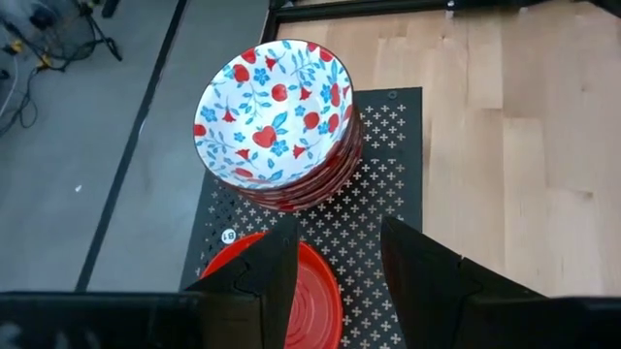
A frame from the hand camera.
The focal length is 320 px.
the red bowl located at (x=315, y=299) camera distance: 247 millimeters
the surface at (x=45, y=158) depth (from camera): 1977 millimeters
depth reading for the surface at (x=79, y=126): 2005 millimeters
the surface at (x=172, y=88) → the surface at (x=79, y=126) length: 684 millimeters
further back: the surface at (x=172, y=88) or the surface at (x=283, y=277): the surface at (x=172, y=88)
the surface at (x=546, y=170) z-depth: 411 millimeters
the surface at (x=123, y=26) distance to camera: 2254 millimeters
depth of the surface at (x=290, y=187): 214 millimeters
